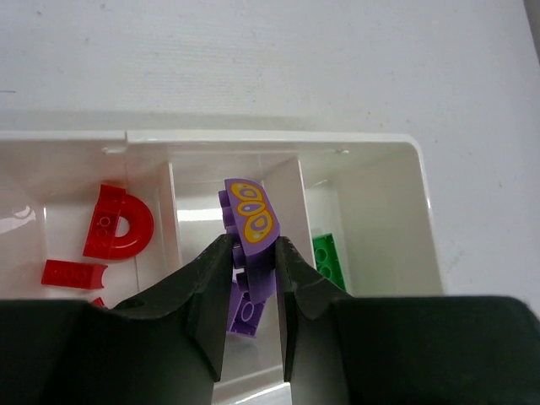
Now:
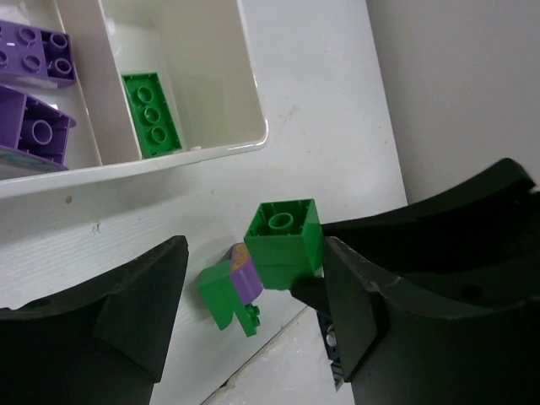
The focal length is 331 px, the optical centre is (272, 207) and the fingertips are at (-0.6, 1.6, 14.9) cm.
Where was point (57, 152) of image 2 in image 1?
[254, 325]
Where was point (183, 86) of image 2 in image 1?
[356, 242]
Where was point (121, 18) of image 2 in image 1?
[306, 184]
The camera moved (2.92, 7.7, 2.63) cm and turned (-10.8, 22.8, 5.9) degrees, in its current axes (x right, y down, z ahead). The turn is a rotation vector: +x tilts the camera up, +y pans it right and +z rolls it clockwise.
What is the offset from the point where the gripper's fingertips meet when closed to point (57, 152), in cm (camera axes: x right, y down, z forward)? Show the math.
Match in image 1: (254, 325)
Lens distortion: small
Corrected for the turn = (254, 325) rotated by (10.8, -22.8, -5.9) degrees = (126, 274)
Shift in y = 274 - 152 = 122 px
Pixels from centre = 274 - 207 = 67 px
Depth = (focal length * move down - pixels from centre * move ahead) / shift = (331 * 7.7 - 67 * 2.63) / 122 = (2548.7 - 176.21) / 122 = 2372.49 / 122 = 19.4 cm
Right of the camera = (x - centre x) * depth / focal length = (57 - 272) * 19.4 / 331 = -12.6 cm
Down from the camera = (y - centre y) * depth / focal length = (152 - 207) * 19.4 / 331 = -3.2 cm
Offset = (right, down, depth) - fingertips = (-12.6, -3.2, 19.4) - (-0.6, 1.6, 14.9) = (-12.0, -4.8, 4.5) cm
Between the fingers? no
